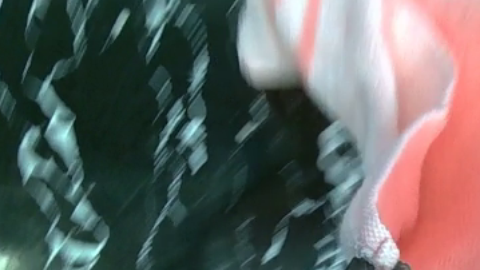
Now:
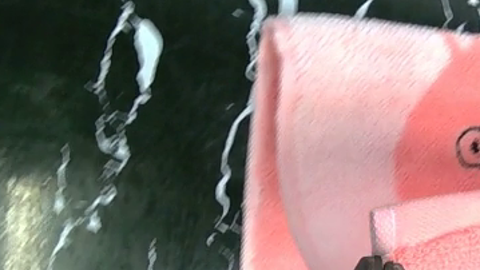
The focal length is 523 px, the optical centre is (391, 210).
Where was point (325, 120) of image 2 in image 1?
out of view
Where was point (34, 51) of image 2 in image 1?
out of view
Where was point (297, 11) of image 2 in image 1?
out of view
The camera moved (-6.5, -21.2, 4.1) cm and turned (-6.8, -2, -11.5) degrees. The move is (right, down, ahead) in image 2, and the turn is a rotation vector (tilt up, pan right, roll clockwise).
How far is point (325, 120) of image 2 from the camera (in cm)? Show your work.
Match in image 1: out of view, so can't triangulate
Depth by eye ≈ 22.7 cm
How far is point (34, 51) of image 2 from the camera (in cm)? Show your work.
Match in image 1: out of view, so can't triangulate
Depth by eye ≈ 19.1 cm
